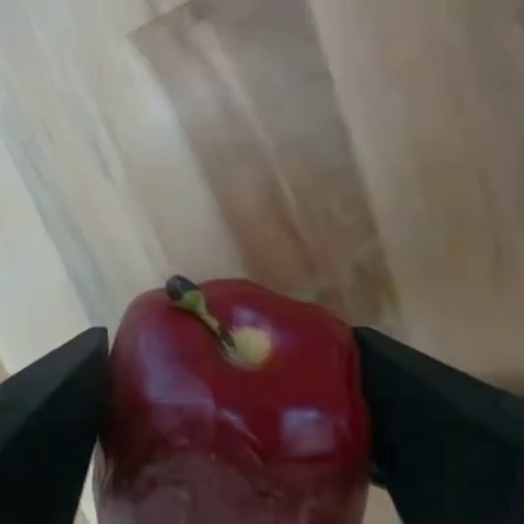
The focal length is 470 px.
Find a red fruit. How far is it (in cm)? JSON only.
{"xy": [236, 434], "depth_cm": 7.5}
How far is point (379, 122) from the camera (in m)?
0.10
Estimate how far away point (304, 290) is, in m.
0.12
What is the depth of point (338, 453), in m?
0.08
